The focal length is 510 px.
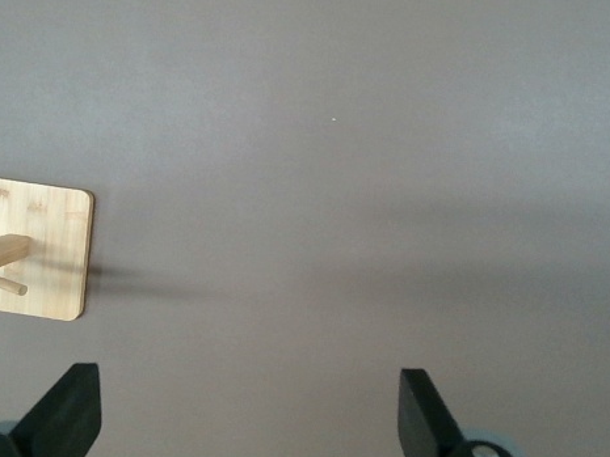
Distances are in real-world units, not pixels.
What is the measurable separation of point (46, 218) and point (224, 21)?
312mm

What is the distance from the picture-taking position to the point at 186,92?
0.58m

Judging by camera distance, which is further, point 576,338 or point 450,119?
point 576,338

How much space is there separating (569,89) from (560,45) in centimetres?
5.2

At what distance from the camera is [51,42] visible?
56.8cm

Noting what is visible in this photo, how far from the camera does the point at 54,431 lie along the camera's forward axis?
0.12m

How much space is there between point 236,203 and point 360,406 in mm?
292

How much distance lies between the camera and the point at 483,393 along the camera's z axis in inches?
25.18

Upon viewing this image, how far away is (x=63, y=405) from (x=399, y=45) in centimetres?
54.7

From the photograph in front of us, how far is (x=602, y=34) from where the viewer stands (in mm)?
584

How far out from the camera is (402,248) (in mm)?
613

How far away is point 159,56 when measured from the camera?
574 millimetres

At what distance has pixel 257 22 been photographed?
572 millimetres

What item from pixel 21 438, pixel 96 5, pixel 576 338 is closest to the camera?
pixel 21 438

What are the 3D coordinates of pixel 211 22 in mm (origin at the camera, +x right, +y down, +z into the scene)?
(-107, -238, 570)

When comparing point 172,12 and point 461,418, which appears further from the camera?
point 461,418

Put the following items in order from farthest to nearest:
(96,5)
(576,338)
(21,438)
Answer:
(576,338)
(96,5)
(21,438)

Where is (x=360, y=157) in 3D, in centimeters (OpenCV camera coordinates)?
(6.4, -8.3, 59.7)

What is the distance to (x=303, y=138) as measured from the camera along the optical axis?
0.59 m

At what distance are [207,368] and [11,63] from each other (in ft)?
1.42

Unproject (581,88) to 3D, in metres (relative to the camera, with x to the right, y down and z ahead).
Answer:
(0.320, -0.163, 0.592)

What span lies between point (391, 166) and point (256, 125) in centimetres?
16.6

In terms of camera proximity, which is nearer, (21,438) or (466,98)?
(21,438)
